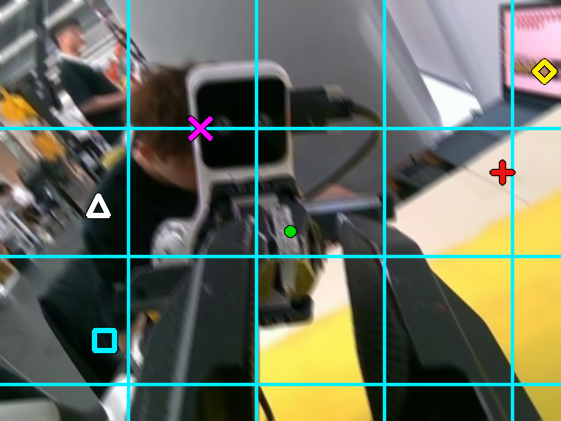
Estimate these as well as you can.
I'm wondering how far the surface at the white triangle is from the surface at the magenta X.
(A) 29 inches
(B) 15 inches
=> (A) 29 inches
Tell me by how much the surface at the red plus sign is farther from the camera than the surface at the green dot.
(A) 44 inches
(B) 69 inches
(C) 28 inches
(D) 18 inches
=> (D) 18 inches
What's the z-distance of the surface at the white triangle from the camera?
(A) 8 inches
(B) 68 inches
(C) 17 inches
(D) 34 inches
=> (D) 34 inches
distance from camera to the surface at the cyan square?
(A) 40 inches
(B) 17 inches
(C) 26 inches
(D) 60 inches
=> (A) 40 inches
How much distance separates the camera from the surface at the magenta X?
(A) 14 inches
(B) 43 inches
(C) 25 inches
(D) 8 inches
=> (D) 8 inches
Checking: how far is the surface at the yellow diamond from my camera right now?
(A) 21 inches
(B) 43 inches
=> (B) 43 inches
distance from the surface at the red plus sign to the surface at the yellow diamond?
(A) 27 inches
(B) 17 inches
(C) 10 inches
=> (A) 27 inches
